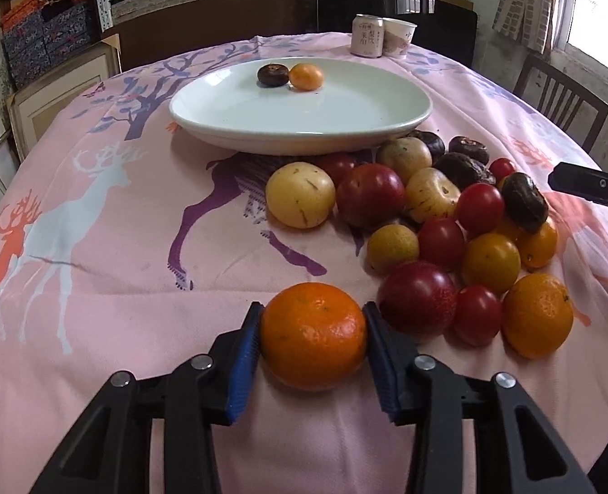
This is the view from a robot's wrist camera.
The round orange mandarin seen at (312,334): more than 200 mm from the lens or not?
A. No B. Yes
A.
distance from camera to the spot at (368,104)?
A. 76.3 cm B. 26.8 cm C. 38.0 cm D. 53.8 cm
B.
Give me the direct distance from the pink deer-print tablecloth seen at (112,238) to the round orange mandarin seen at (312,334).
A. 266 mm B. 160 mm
B.
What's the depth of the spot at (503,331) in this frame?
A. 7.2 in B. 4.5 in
B.
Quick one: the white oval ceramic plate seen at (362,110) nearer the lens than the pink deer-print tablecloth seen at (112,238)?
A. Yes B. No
B.
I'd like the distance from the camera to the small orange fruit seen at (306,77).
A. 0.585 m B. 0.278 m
B.
